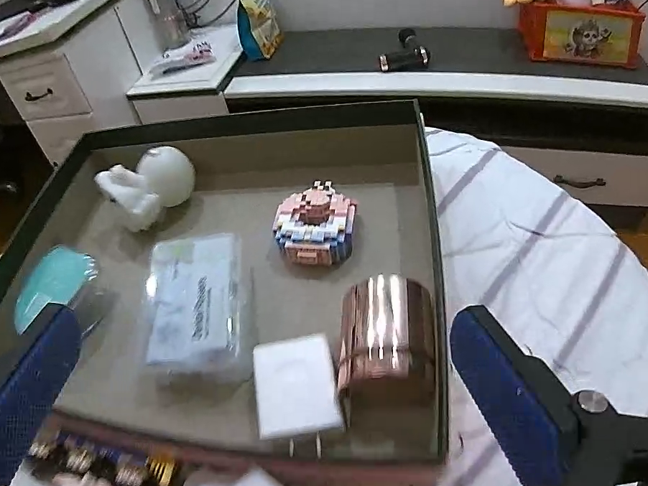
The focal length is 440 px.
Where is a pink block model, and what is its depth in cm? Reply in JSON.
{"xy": [316, 227], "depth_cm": 26.7}
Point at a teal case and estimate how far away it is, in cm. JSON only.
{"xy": [52, 285], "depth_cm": 26.2}
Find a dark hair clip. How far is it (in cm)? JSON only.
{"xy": [99, 464], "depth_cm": 17.7}
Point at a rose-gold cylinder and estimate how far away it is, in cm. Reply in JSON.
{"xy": [390, 342], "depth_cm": 18.0}
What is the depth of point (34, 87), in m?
1.081
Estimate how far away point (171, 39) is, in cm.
134.8
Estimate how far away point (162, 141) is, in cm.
35.5
